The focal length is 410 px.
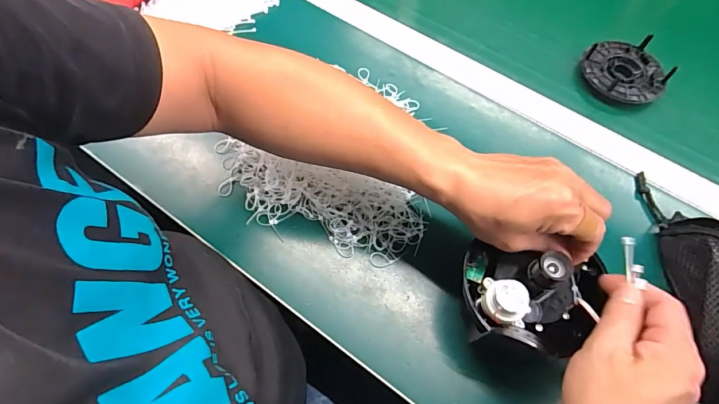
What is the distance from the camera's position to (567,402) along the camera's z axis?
0.260 meters

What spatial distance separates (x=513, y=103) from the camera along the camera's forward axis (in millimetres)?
513

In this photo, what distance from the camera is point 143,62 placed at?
10.44 inches

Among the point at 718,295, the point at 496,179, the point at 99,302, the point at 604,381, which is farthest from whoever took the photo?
the point at 718,295

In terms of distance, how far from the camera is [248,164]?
0.450m

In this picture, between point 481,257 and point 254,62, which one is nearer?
point 254,62

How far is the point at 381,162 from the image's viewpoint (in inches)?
12.59

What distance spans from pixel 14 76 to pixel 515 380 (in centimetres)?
41.9

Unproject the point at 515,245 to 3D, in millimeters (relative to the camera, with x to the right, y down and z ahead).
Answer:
(122, 34, 318)

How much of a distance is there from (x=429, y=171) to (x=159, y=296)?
0.211 metres

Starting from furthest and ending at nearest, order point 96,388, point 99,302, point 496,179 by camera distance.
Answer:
point 496,179, point 99,302, point 96,388

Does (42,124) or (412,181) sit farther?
(412,181)

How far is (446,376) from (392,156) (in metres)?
0.211

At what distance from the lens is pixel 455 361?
378mm

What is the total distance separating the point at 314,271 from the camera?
415mm

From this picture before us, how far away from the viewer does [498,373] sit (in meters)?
0.370

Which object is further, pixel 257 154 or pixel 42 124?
pixel 257 154

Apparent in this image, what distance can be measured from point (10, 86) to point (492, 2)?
1021mm

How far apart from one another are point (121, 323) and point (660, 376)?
0.316 meters

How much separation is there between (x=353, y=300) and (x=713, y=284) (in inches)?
12.99

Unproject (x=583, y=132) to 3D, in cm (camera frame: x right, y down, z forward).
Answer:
(27.3, -8.5, 49.6)

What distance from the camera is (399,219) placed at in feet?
1.406

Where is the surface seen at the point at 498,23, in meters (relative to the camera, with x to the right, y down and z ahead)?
(0.345, -0.443, 1.014)
